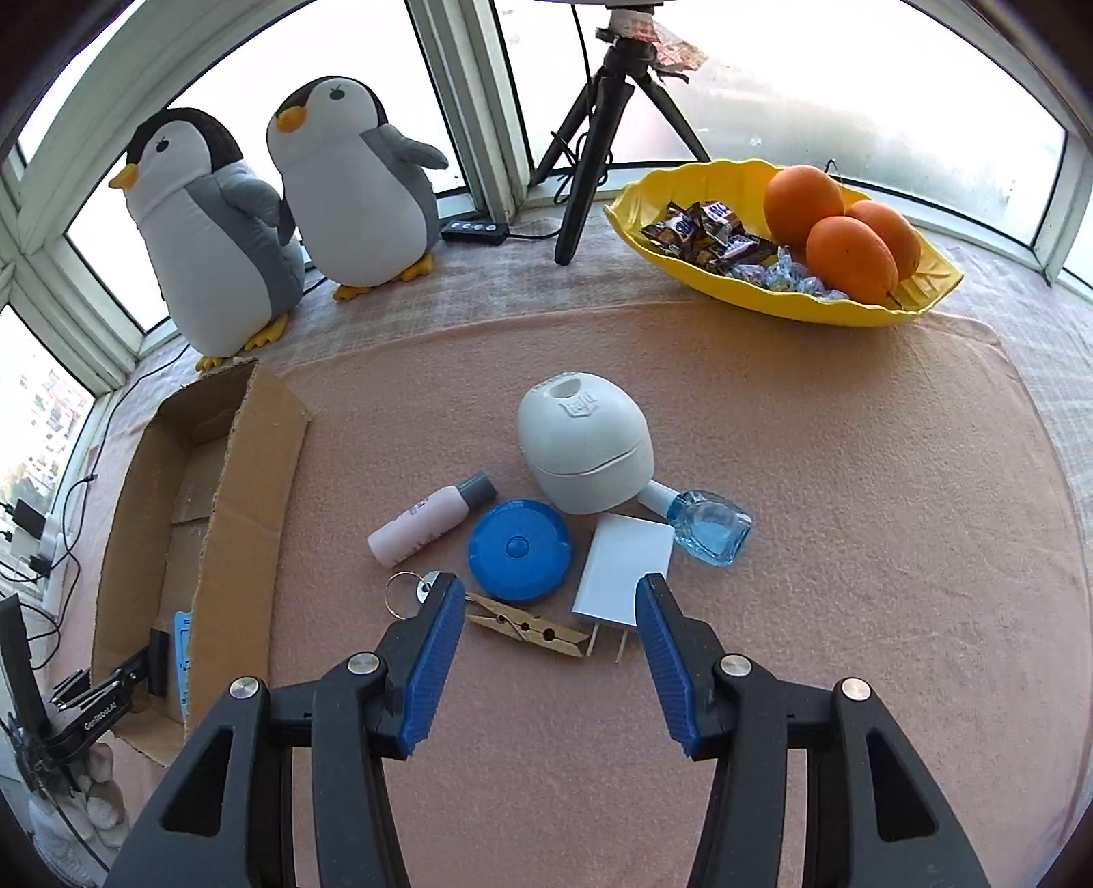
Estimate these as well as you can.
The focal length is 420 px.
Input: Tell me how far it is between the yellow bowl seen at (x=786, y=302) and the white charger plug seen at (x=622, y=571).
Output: It's about 17.2 centimetres.
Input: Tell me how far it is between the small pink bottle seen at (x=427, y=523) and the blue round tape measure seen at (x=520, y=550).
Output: It's about 4.9 centimetres.
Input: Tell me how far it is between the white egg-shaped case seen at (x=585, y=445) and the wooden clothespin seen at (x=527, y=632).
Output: It's about 8.4 centimetres.
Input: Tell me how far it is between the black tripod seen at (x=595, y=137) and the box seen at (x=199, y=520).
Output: It's about 41.6 centimetres.
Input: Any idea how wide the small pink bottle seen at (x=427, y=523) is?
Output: Probably around 2.1 centimetres.
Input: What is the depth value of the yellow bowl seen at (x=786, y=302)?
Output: About 19.4 centimetres from the camera.
